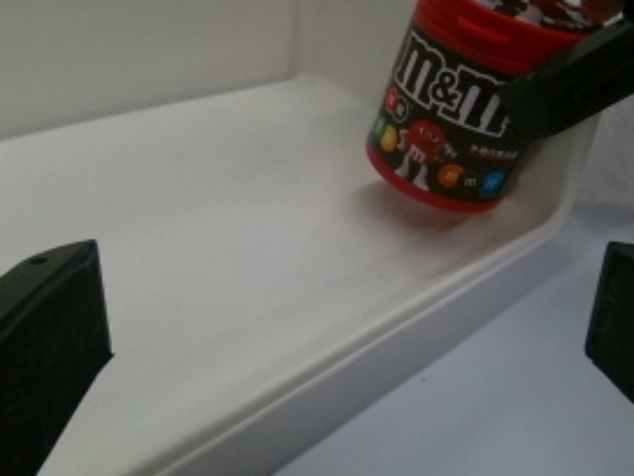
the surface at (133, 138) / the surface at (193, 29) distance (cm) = 7.1
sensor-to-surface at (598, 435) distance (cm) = 16.6
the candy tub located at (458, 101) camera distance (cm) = 17.9
